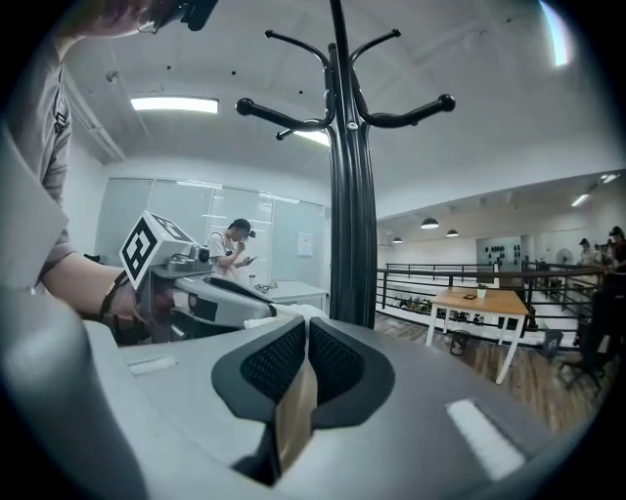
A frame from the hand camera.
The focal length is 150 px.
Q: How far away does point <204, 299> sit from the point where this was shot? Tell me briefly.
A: About 0.11 metres from the camera.
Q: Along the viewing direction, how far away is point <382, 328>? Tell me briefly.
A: Close to 2.08 metres.
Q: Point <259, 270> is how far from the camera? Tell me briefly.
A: Estimated at 2.40 metres.
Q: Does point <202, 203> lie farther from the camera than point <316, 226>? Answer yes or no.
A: No
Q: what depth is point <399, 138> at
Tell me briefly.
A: Roughly 2.14 metres.
